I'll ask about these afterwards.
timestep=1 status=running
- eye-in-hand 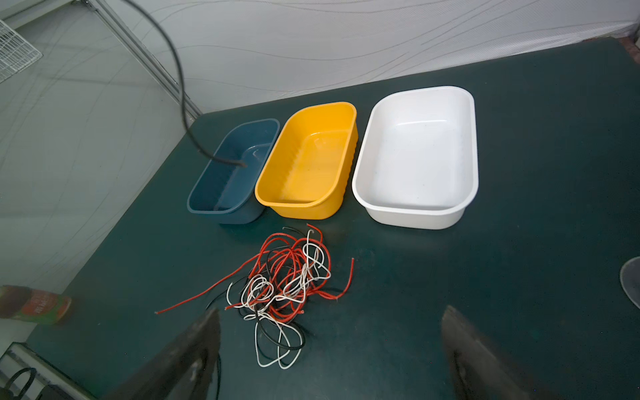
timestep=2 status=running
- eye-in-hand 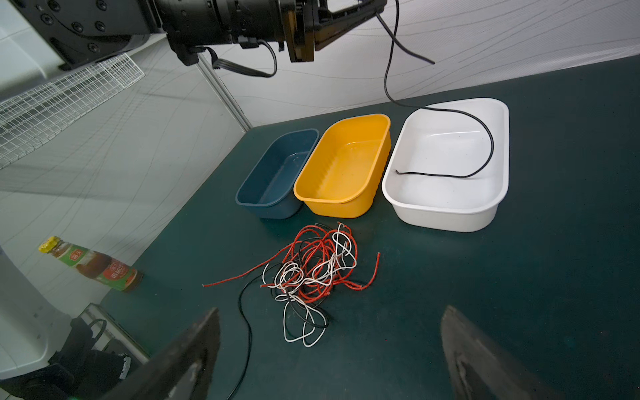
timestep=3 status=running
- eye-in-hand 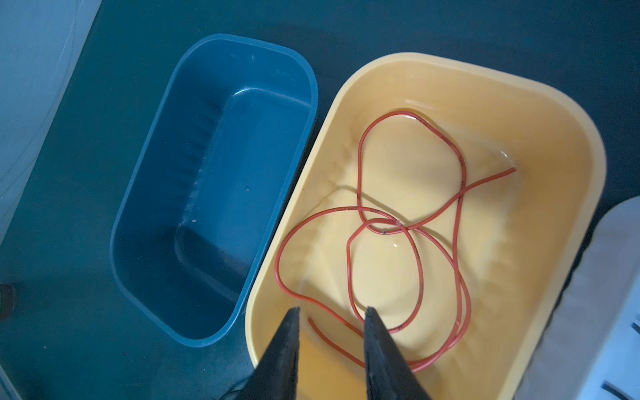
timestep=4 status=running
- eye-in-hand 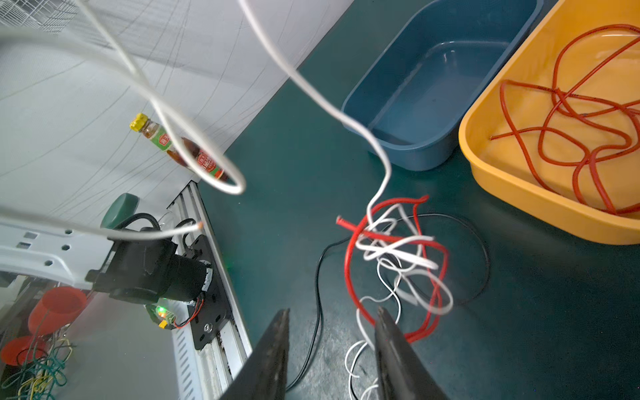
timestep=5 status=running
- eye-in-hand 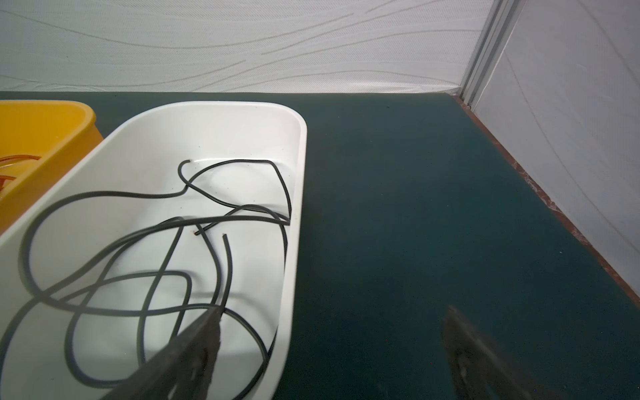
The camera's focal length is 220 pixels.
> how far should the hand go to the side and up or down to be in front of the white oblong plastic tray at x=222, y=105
107 mm left, 59 mm up
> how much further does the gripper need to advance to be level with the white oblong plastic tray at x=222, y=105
about 179 mm
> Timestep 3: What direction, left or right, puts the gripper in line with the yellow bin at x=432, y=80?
right
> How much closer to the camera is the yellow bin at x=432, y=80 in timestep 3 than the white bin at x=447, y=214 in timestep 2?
136 mm
